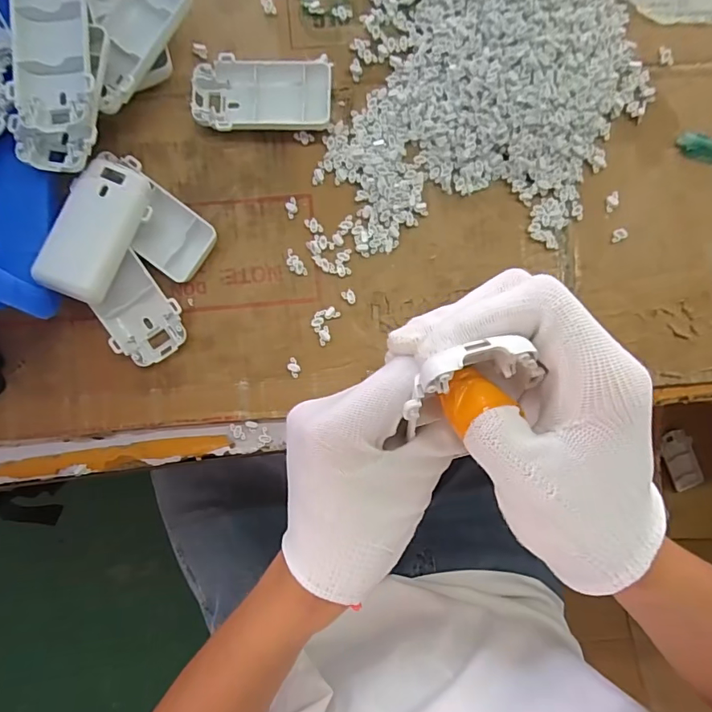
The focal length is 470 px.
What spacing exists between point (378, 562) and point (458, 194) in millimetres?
270

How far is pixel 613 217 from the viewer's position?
37.4 cm

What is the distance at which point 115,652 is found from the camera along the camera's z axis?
89.5 cm

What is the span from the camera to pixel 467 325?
17.7cm

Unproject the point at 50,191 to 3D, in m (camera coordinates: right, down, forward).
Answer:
(-0.199, -0.102, 0.309)

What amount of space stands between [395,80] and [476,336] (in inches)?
10.59

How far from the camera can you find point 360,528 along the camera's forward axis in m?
0.192

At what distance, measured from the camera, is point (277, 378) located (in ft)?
1.105

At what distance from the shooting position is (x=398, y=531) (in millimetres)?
201

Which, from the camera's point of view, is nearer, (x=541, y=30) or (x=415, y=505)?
(x=415, y=505)

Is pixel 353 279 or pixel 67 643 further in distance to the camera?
pixel 67 643

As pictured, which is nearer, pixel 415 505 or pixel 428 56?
pixel 415 505

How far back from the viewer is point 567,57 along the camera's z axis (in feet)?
1.176

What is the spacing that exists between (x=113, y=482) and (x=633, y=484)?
3.523 ft

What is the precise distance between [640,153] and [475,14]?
0.153 meters

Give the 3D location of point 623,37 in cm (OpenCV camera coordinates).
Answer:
(18.8, -22.1, 38.8)

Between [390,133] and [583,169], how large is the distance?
141 mm

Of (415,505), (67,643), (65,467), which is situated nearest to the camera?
(415,505)

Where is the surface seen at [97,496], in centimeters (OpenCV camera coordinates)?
(-57.8, 31.7, 97.6)

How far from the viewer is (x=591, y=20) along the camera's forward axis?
1.228 feet

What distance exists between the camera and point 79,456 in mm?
319

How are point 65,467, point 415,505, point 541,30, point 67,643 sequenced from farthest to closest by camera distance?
point 67,643 > point 541,30 > point 65,467 > point 415,505

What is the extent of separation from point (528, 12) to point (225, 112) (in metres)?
0.211
